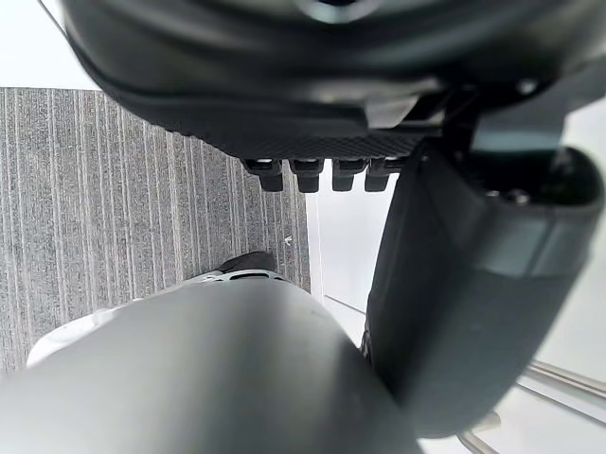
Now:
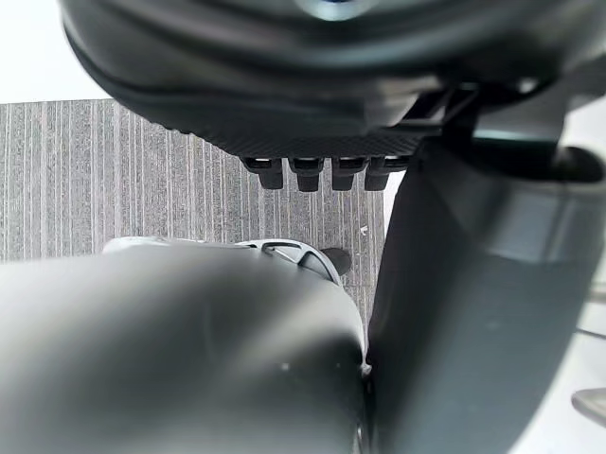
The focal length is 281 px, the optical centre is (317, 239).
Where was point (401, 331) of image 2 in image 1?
on the gripper
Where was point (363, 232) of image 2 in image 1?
[287, 242]
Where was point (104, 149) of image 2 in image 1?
out of view
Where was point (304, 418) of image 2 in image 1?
out of view
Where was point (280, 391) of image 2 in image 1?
out of view
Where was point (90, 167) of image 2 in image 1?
out of view
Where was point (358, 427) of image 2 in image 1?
out of view
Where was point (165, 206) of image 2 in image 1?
[54, 219]
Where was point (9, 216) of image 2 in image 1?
out of view
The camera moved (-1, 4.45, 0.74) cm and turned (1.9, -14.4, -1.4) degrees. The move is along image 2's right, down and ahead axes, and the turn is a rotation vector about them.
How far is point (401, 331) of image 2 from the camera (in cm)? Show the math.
Match in image 1: it moves with the camera, so can't triangulate
Depth by eye ≈ 6.0 cm
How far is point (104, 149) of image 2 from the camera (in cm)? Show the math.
Match in image 1: out of view, so can't triangulate
Depth by eye ≈ 61.2 cm
